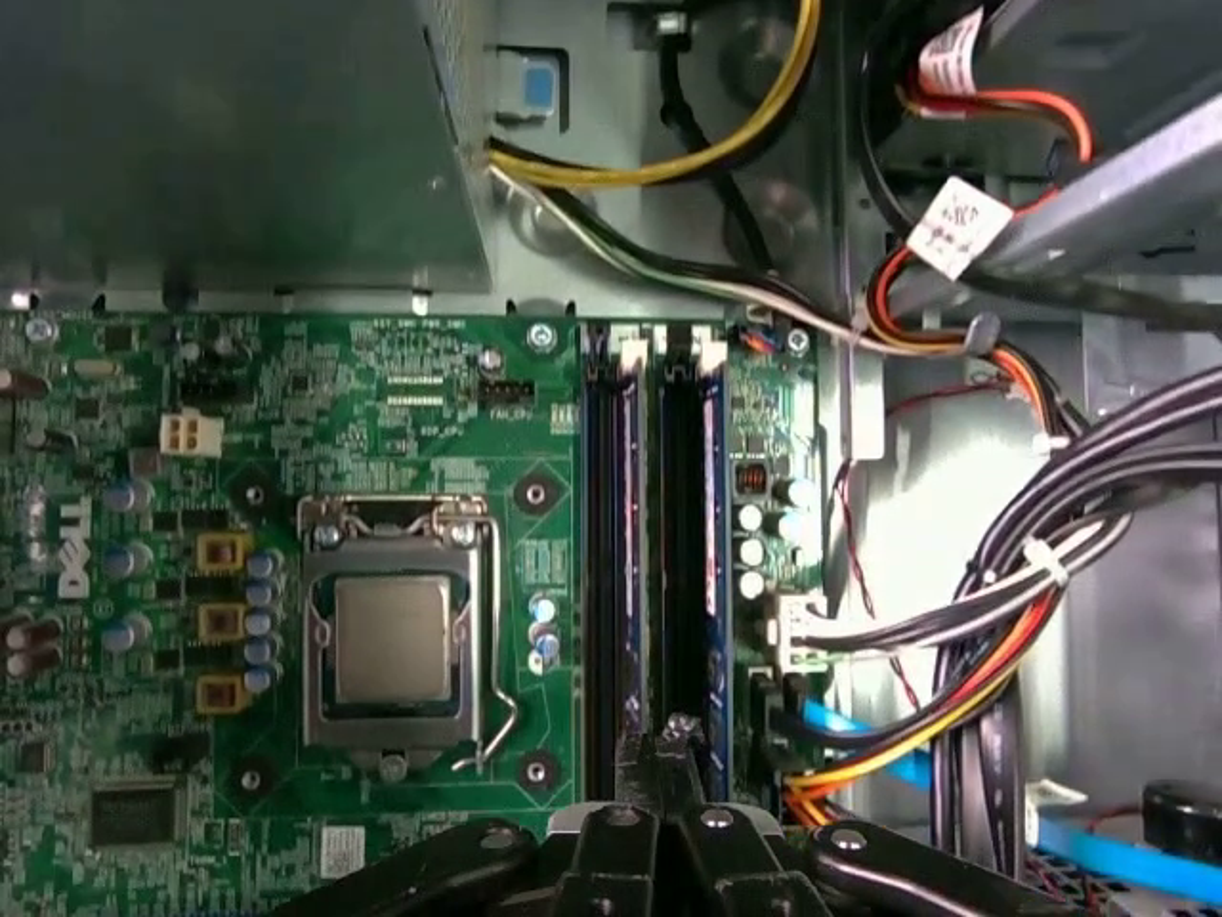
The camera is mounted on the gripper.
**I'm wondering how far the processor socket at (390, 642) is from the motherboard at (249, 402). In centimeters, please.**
~7.6cm

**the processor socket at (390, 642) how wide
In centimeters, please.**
~3.0cm

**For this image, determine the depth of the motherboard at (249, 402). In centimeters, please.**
~20.4cm

